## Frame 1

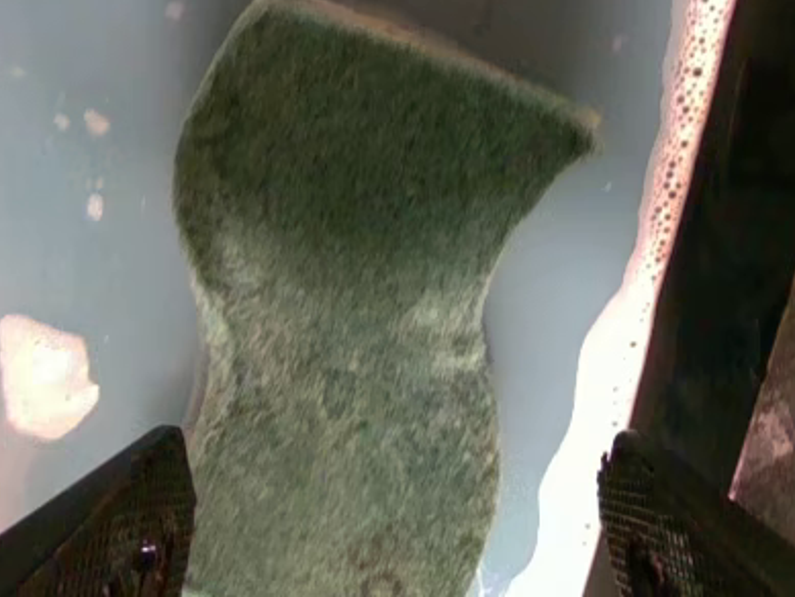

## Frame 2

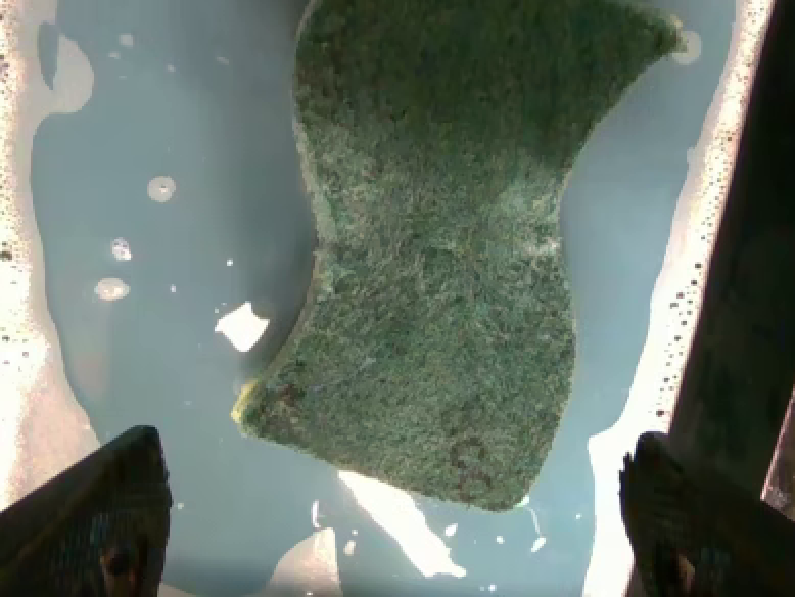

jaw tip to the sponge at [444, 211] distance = 5.7 cm.
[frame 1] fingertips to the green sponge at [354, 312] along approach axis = 4.0 cm.
